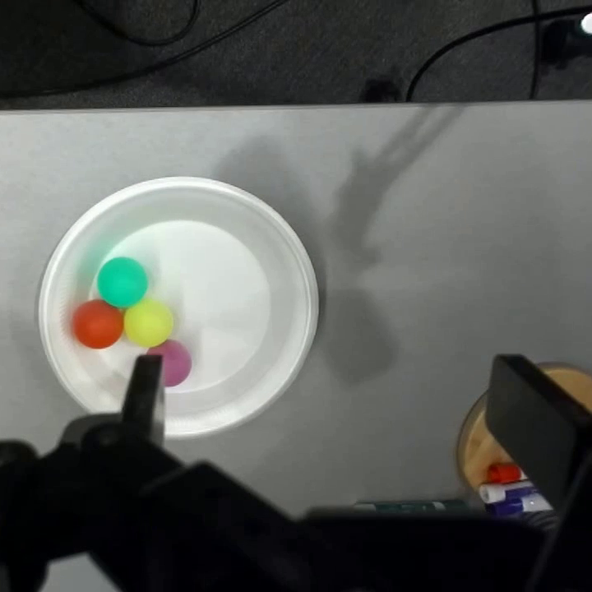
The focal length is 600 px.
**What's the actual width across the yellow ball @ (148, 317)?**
0.039 meters

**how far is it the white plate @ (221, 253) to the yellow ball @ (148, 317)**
0.080 meters

